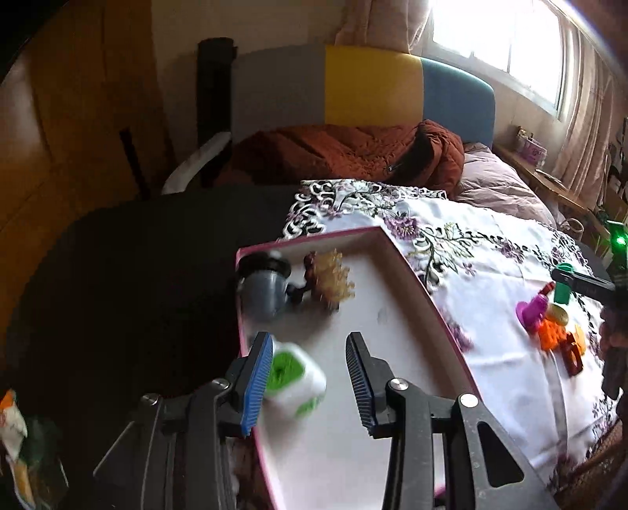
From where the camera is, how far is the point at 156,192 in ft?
3.35

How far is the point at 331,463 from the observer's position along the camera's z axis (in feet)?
0.50

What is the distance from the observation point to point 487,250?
0.33m

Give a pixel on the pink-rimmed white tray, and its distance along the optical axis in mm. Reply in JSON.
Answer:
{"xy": [428, 301], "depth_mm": 228}

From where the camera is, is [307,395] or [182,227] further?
[182,227]

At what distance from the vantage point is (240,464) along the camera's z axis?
0.15 metres

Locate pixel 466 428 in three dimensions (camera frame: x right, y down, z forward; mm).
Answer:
(45, 44, 47)

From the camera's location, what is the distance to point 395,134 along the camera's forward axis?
643 mm

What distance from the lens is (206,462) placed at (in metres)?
0.04

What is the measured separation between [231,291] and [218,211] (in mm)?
186

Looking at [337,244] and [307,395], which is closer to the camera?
[307,395]

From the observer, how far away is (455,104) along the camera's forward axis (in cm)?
64.7

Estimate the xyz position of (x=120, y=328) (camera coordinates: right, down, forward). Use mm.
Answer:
(-247, 72, 240)

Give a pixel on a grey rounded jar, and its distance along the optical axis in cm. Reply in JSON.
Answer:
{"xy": [263, 290], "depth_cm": 22.5}

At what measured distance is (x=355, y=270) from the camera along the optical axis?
29.1cm

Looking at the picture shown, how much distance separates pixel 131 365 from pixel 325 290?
23.9 centimetres

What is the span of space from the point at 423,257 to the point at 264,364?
0.948 feet

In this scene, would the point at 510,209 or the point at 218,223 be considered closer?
the point at 218,223

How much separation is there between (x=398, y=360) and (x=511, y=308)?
20.7cm
